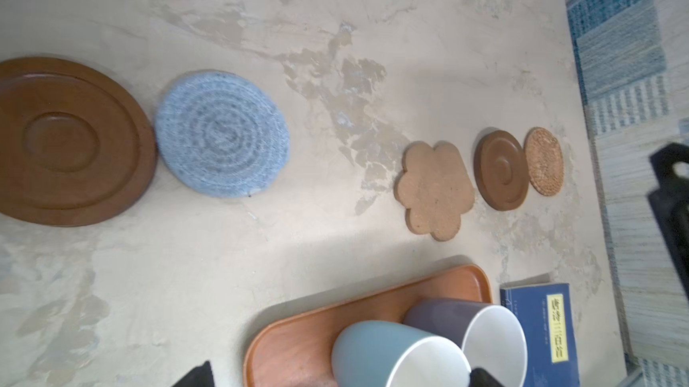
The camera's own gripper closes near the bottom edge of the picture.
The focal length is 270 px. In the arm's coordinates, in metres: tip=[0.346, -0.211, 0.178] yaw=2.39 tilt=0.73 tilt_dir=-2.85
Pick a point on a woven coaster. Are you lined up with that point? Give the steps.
Woven coaster: pixel (222, 136)
Going straight down, the gripper lands at: (261, 318)
Error right in the image ~ -0.039 m
Error up in the image ~ 0.147 m
Image right, in the arm's axes = (cos(yaw), sin(yaw)) = (cos(2.39), sin(2.39)) = (-0.731, 0.683)
Image up, in the arm's axes = (-sin(yaw), cos(yaw)) = (-0.683, -0.731)
Move = error right * image right + error up * image up = -0.039 * (-0.731, 0.683) + 0.147 * (-0.683, -0.731) = (-0.072, -0.134) m
Goal = tip + move = (0.346, -0.211) + (-0.072, -0.134) = (0.274, -0.345) m
Distance to move = sqrt((-0.072)**2 + (-0.134)**2) = 0.152 m
Lined up (within 0.02 m)? 0.152 >= 0.02, so no
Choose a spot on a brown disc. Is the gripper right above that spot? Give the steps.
Brown disc: pixel (63, 140)
Going straight down, the gripper lands at: (261, 318)
Error right in the image ~ -0.141 m
Error up in the image ~ 0.124 m
Image right, in the arm's axes = (cos(yaw), sin(yaw)) = (cos(2.39), sin(2.39)) = (-0.731, 0.683)
Image up, in the arm's axes = (-sin(yaw), cos(yaw)) = (-0.683, -0.731)
Move = error right * image right + error up * image up = -0.141 * (-0.731, 0.683) + 0.124 * (-0.683, -0.731) = (0.018, -0.187) m
Goal = tip + move = (0.346, -0.211) + (0.018, -0.187) = (0.364, -0.398) m
Distance to move = sqrt(0.018**2 + (-0.187)**2) = 0.188 m
Lined up (within 0.02 m)? 0.188 >= 0.02, so no
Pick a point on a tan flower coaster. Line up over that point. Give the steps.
Tan flower coaster: pixel (432, 190)
Going straight down, the gripper lands at: (261, 318)
Error right in the image ~ 0.198 m
Error up in the image ~ 0.132 m
Image right, in the arm's axes = (cos(yaw), sin(yaw)) = (cos(2.39), sin(2.39)) = (-0.731, 0.683)
Image up, in the arm's axes = (-sin(yaw), cos(yaw)) = (-0.683, -0.731)
Move = error right * image right + error up * image up = 0.198 * (-0.731, 0.683) + 0.132 * (-0.683, -0.731) = (-0.235, 0.039) m
Goal = tip + move = (0.346, -0.211) + (-0.235, 0.039) = (0.111, -0.172) m
Distance to move = sqrt((-0.235)**2 + 0.039**2) = 0.238 m
Lined up before moving (within 0.02 m)? 0.238 >= 0.02, so no
